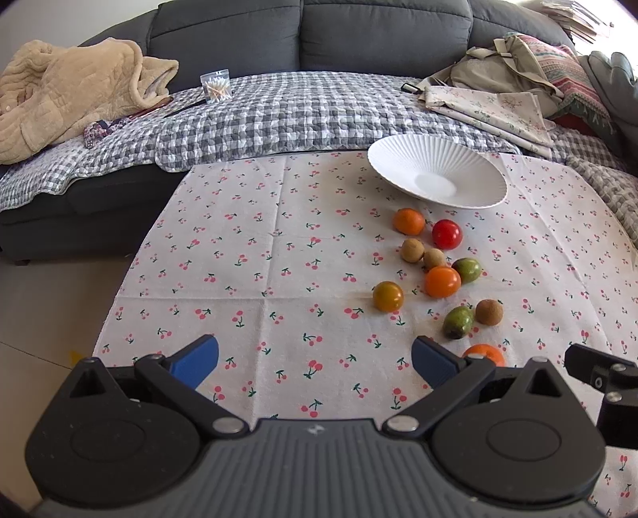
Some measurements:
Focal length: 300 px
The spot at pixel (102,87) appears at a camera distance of 70.5 centimeters.
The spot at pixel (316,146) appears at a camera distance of 50.0 centimeters.
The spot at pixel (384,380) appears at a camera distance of 23.7 centimeters.
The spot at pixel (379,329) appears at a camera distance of 27.0 centimeters.
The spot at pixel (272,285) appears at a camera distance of 31.3 centimeters.
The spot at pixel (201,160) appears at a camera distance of 52.0 centimeters.
